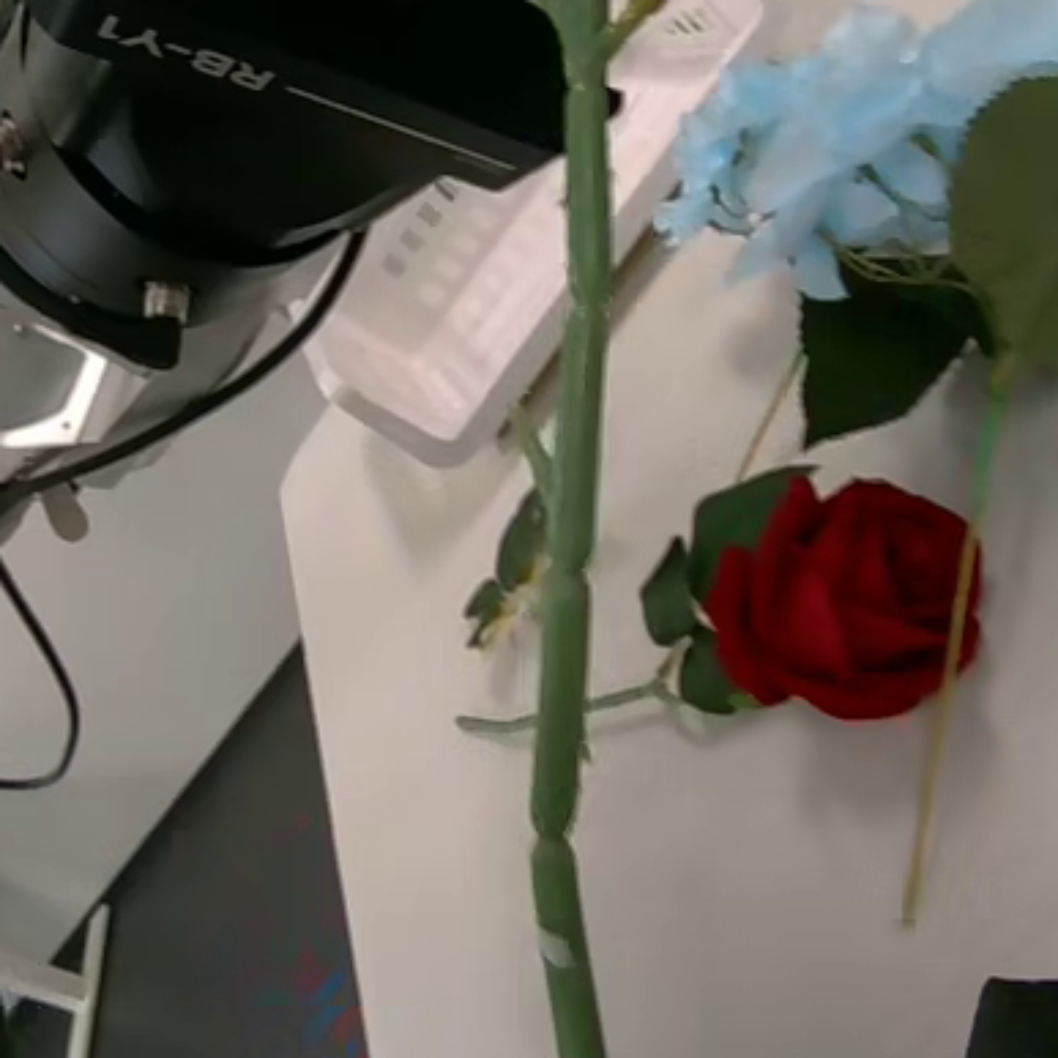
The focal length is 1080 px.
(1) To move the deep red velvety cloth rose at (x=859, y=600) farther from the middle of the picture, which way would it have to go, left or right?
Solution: right
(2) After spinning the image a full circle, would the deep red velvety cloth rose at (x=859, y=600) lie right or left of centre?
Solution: right
